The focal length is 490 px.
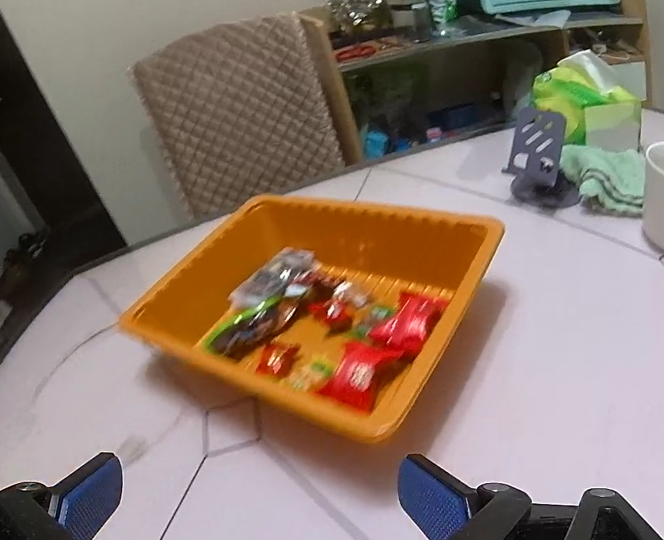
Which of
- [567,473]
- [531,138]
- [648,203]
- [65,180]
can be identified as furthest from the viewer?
[65,180]

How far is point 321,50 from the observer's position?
3.242 feet

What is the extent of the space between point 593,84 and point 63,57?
4.294 feet

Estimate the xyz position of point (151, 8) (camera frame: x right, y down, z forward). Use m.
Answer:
(-0.459, -0.743, 1.148)

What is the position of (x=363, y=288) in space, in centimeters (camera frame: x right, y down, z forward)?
(2.8, 1.6, 43.8)

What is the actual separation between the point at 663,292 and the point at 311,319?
325 mm

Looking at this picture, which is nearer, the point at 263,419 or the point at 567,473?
the point at 567,473

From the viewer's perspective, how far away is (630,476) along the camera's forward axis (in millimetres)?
250

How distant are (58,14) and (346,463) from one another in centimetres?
139.1

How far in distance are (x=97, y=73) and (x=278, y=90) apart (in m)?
0.556

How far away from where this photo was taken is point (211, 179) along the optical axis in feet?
3.962

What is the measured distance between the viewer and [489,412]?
0.319 meters

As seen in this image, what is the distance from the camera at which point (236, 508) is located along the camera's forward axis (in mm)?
303

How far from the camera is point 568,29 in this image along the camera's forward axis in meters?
1.060

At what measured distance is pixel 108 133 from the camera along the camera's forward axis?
132.3 centimetres

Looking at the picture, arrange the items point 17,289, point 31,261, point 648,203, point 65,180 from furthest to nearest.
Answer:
1. point 65,180
2. point 31,261
3. point 17,289
4. point 648,203

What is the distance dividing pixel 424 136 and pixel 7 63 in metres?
2.608

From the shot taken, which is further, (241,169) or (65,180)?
(65,180)

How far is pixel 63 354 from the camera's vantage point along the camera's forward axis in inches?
19.81

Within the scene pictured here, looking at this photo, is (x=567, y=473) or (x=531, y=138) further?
(x=531, y=138)

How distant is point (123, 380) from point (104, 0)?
1.168m

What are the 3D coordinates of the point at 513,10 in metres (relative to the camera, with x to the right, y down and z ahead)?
(0.463, -0.649, 1.029)

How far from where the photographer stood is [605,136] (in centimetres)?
52.6
